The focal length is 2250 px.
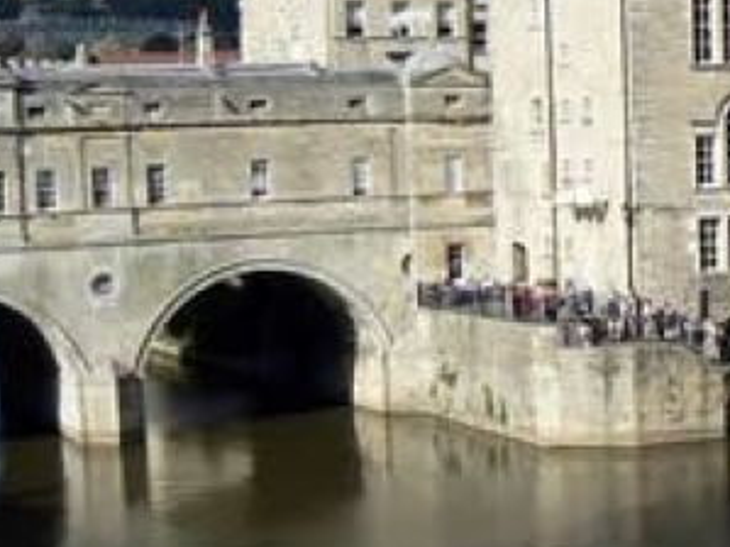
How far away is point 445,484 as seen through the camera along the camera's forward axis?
47.2m

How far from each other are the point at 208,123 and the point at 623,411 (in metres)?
13.5

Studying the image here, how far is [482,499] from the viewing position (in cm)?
4517

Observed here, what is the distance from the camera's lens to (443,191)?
58.1 m

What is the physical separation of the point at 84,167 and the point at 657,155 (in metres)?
13.8

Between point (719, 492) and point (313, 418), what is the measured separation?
622 inches

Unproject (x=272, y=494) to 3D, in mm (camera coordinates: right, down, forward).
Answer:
(-1931, 4607, 47042)

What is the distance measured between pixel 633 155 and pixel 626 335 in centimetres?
498

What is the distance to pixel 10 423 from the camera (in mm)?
58535

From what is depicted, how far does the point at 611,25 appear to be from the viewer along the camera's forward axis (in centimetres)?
5280

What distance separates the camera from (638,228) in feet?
174

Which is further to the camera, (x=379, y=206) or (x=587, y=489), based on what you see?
(x=379, y=206)

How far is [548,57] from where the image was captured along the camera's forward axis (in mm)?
55573

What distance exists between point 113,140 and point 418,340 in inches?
360

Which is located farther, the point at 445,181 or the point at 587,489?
the point at 445,181

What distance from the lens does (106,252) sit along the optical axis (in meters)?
54.6

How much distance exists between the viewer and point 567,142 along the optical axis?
181 ft

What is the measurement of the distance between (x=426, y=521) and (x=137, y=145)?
15865 mm

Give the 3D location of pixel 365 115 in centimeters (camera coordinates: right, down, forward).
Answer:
(1, -399, 5728)

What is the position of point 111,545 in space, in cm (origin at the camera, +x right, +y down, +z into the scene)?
(-474, 510, 4241)
